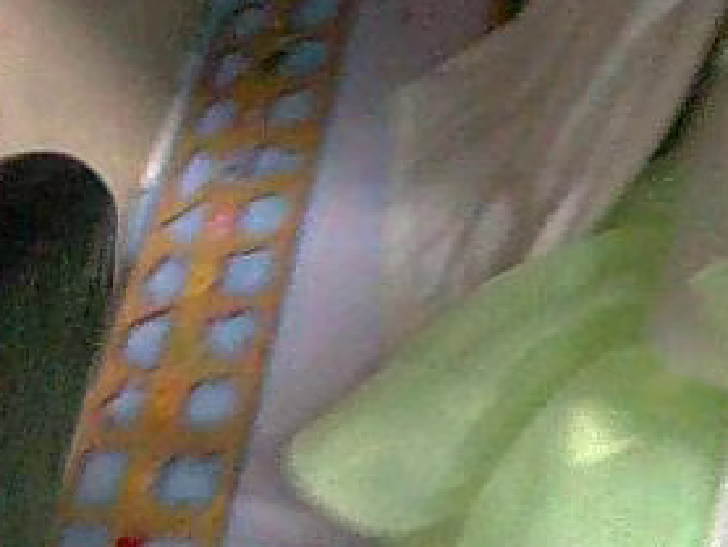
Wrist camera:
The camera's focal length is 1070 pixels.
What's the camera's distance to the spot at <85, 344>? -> It's roughly 98 mm from the lens.
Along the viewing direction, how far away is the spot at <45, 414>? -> Estimated at 87 mm.
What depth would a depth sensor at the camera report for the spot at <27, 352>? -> It's roughly 80 mm from the lens.
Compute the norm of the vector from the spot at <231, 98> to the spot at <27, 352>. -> It comes to 458 mm.
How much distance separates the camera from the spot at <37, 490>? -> Approximately 87 mm.
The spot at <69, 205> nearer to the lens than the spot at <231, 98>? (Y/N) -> Y
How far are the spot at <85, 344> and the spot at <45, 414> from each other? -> I get 12 mm.
